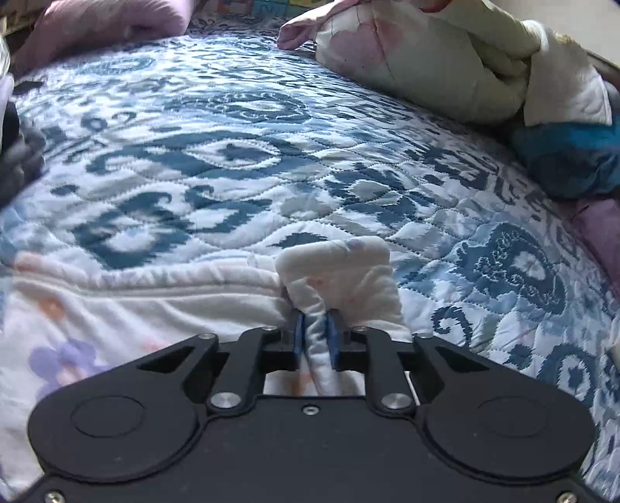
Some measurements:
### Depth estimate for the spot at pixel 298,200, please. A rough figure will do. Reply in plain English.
The camera depth at the spot at pixel 298,200 is 0.24 m.

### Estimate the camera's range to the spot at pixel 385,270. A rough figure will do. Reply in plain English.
The spot at pixel 385,270 appears at a camera distance of 0.16 m.

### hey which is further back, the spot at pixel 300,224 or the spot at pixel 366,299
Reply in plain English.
Comparing the spot at pixel 300,224 with the spot at pixel 366,299, the object at greater depth is the spot at pixel 300,224.

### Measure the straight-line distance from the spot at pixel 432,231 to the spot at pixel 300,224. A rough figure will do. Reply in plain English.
The distance of the spot at pixel 432,231 from the spot at pixel 300,224 is about 0.13 m.

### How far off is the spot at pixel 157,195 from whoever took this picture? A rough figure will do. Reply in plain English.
Along the camera's viewing axis, the spot at pixel 157,195 is 0.21 m out.

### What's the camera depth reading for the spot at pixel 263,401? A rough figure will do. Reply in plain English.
Along the camera's viewing axis, the spot at pixel 263,401 is 0.06 m out.

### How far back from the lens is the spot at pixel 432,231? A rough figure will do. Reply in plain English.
The distance from the camera to the spot at pixel 432,231 comes out to 0.27 m.

